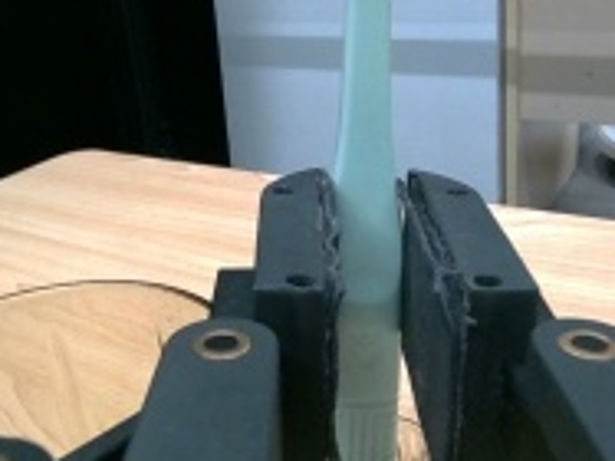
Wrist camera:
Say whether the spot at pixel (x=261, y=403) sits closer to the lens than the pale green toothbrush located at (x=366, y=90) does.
Yes
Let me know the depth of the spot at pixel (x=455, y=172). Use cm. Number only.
161.7
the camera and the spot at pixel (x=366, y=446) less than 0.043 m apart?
No
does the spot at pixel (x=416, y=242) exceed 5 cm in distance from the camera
Yes
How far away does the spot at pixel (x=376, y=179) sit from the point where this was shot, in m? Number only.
0.096
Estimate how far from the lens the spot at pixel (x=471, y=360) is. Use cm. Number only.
7.8
